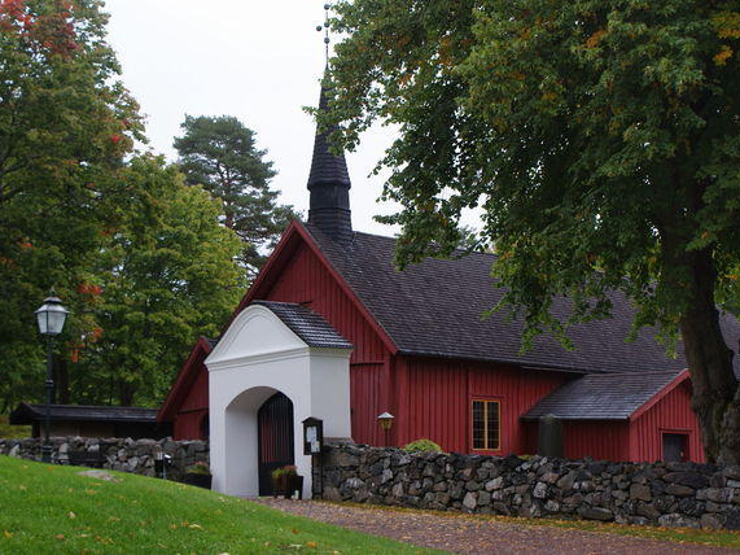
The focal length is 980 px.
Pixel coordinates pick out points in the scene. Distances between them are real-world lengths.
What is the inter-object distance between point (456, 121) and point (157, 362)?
25970mm

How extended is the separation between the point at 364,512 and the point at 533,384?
9787 mm

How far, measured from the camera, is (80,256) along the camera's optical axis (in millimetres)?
28789

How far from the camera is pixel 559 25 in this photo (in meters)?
14.2

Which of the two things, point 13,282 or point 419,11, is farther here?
point 13,282

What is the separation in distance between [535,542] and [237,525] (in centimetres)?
438

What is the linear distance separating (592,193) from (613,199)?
316mm

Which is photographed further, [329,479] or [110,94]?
[110,94]

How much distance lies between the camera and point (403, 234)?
1897 cm

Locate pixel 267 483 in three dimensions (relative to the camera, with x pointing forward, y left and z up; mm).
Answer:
(25341, 2634, -5284)

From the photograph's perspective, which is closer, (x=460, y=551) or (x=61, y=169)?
(x=460, y=551)

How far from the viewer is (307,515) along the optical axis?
1719 centimetres

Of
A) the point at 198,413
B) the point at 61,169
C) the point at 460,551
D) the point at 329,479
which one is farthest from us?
the point at 198,413

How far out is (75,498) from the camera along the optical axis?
36.9ft

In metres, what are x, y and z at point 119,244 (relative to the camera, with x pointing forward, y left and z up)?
(41.36, 10.49, 1.39)

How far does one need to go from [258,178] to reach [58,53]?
3315 cm

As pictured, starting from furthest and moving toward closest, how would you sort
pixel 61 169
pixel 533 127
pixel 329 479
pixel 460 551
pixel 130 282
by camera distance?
pixel 130 282 > pixel 61 169 > pixel 329 479 > pixel 533 127 > pixel 460 551

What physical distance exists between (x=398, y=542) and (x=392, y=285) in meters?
13.1

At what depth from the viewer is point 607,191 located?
1477 centimetres

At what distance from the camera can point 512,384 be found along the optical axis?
2601 centimetres

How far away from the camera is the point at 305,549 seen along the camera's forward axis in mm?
10746

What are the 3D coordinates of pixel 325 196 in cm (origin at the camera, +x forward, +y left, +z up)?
(2658, 119, 219)

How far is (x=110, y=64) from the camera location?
99.1 ft
